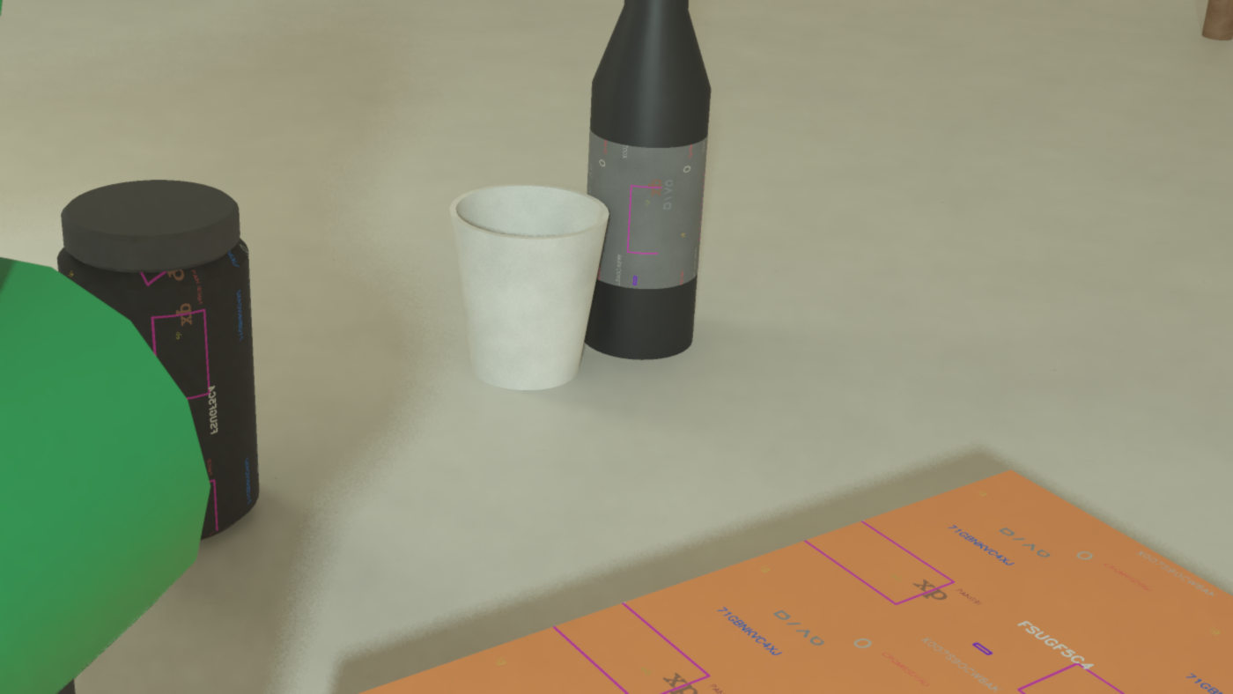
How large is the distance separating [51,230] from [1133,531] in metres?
0.64

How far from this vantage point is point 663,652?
0.54 meters

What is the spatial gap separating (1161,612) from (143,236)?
391mm

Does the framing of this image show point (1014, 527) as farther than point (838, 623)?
Yes

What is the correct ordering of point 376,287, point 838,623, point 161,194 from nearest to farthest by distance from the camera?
point 838,623 → point 161,194 → point 376,287

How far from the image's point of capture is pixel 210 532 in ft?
2.27

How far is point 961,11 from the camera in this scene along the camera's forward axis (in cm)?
164.0

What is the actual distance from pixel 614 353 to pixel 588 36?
66.1 cm

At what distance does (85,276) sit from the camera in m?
0.64

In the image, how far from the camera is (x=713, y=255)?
1018mm

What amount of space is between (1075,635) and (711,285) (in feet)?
1.46

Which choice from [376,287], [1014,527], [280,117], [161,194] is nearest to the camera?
[1014,527]

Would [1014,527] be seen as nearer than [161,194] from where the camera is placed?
Yes

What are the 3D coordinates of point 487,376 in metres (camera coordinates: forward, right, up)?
(0.843, -0.064, -0.015)

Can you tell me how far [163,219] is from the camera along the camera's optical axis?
25.65 inches

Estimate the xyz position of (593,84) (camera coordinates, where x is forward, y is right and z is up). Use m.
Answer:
(0.843, -0.012, 0.131)

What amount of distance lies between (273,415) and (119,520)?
48.9 cm

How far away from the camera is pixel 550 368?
2.745 ft

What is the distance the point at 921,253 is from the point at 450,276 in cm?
29.1

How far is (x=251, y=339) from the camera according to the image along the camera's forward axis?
0.69 m

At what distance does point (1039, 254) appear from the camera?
104.6 cm

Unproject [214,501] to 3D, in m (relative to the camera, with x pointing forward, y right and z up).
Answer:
(0.688, -0.164, -0.063)
